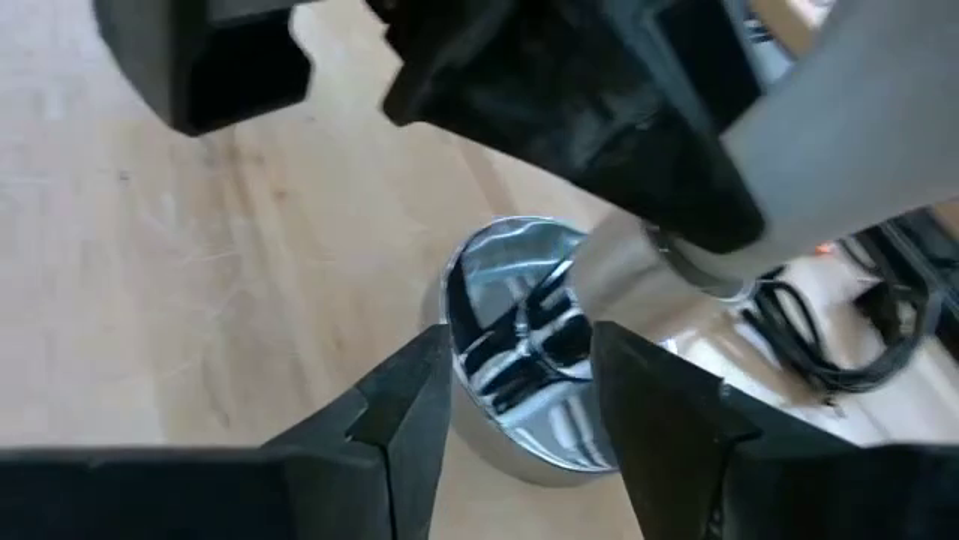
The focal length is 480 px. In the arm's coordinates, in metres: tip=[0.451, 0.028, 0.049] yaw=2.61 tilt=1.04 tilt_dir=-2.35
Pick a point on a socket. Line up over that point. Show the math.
Socket: pixel (516, 353)
Where the gripper would land: (431, 443)
Offset right in the image ≈ 0.019 m
Offset up in the image ≈ 0.025 m
Image right, in the arm's axes = (cos(yaw), sin(yaw)) = (cos(2.61), sin(2.61)) = (-0.862, 0.507)
Image up, in the arm's axes = (-sin(yaw), cos(yaw)) = (-0.507, -0.862)
Move = offset right × image right + offset up × image up = 0.019 × (-0.862, 0.507) + 0.025 × (-0.507, -0.862) = (-0.029, -0.012) m
Target = tip + move = (0.451, 0.028) + (-0.029, -0.012) = (0.422, 0.016) m
Length of the move = √((-0.029)² + (-0.012)²) = 0.031 m
Lined up before the move (within 0.02 m)? 0.031 ≥ 0.02, so no
